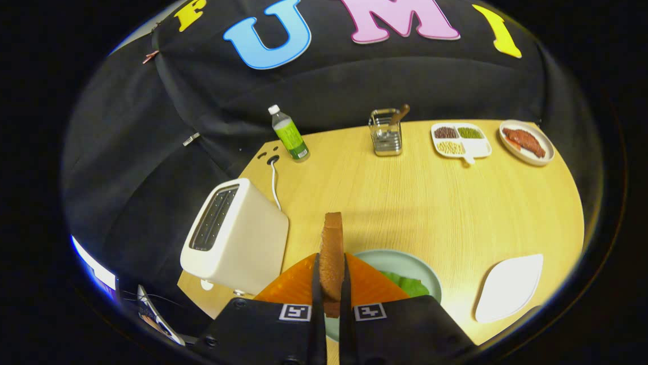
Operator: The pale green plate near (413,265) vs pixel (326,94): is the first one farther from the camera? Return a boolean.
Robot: false
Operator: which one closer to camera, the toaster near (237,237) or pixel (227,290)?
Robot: the toaster near (237,237)
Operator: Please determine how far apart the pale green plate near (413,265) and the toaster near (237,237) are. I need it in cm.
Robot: 27 cm
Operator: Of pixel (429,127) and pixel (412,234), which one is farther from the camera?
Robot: pixel (429,127)
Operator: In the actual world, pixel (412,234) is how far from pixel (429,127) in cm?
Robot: 41 cm
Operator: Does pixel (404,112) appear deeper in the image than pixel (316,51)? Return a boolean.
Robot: false
